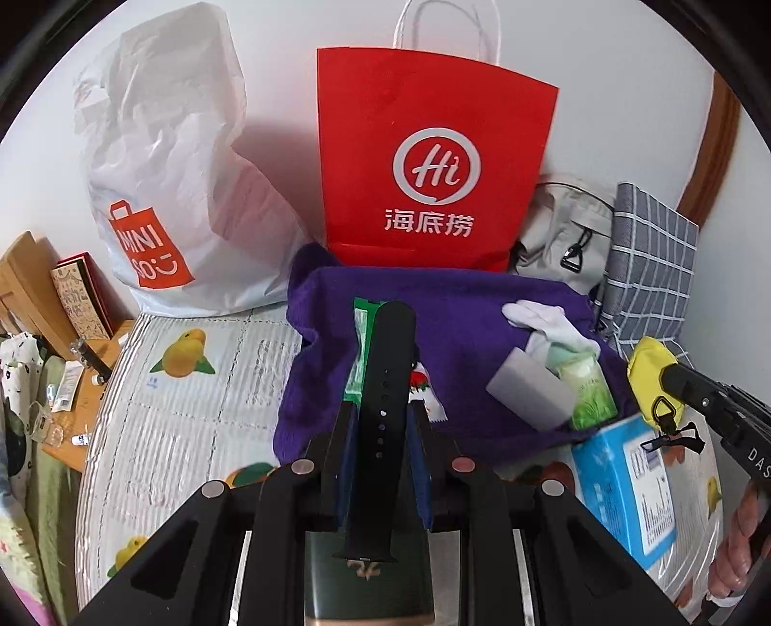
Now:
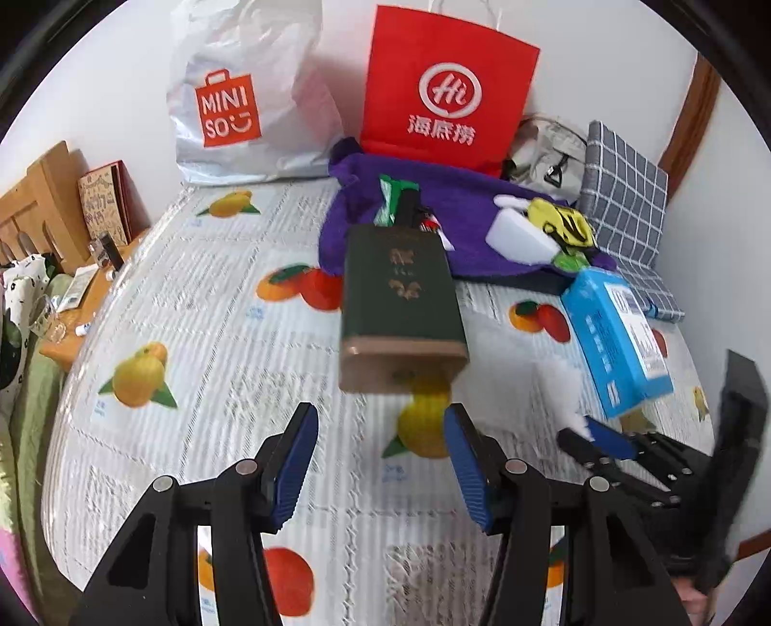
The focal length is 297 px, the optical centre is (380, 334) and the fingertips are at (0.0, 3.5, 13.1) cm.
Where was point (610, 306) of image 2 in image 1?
[624, 477]
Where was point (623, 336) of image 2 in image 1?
[630, 513]
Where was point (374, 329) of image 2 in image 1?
[333, 613]
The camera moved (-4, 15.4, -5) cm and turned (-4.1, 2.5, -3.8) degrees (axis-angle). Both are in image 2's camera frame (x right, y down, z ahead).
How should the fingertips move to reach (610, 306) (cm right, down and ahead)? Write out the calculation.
Same point in image 1: (624, 477)
Lens distortion: too large to triangulate
Estimated depth ≈ 23.4 cm
Right of the camera ≈ 23.4 cm
Down from the camera ≈ -2.8 cm
Offset = (right, down, depth) − fingertips = (23.4, -2.8, 23.4) − (0.0, 3.5, 13.1) = (23.4, -6.3, 10.3) cm
Would closing now pinch that exact spot? no
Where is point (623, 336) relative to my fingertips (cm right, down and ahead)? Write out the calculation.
Same point in image 1: (630, 513)
Lens distortion: too large to triangulate
Estimated depth ≈ 21.6 cm
Right of the camera ≈ 23.5 cm
Down from the camera ≈ 0.2 cm
Offset = (right, down, depth) − fingertips = (23.5, 0.2, 21.6) − (0.0, 3.5, 13.1) = (23.5, -3.3, 8.5) cm
Would closing now pinch that exact spot? no
